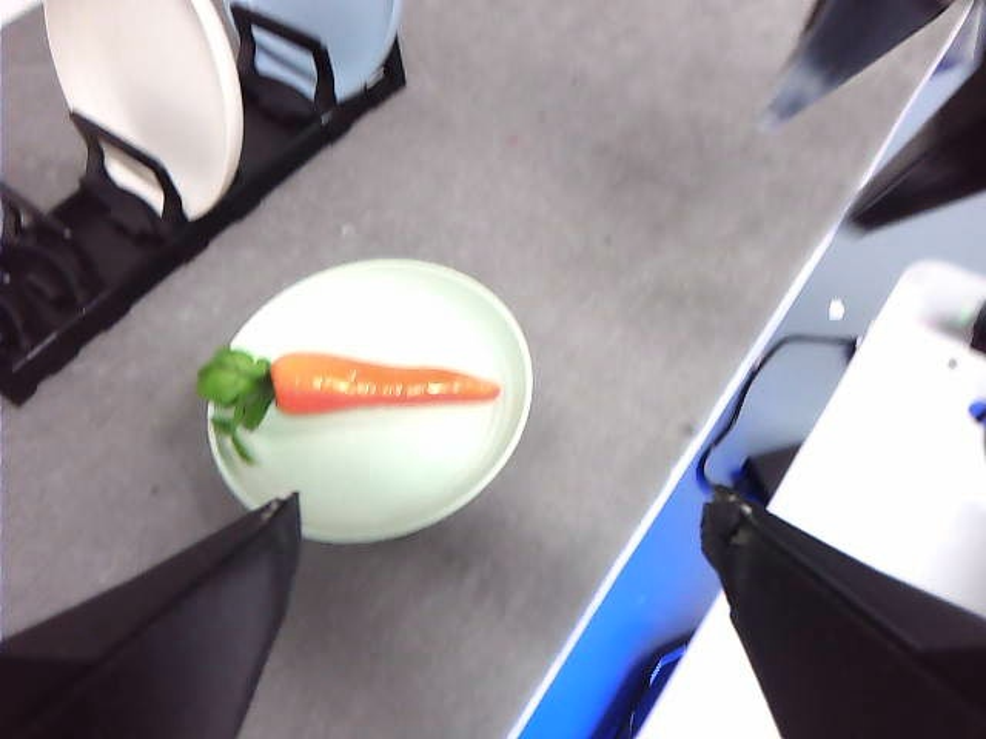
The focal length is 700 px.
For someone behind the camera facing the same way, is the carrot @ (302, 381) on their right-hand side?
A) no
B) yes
A

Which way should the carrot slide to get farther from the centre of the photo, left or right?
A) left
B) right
A

